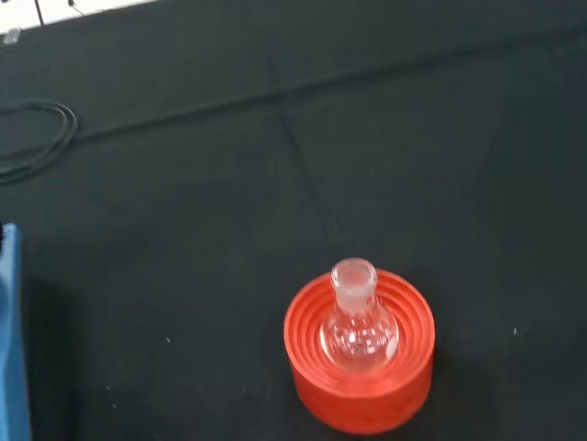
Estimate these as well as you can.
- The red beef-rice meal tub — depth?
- not in view
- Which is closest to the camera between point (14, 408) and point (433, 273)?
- point (14, 408)
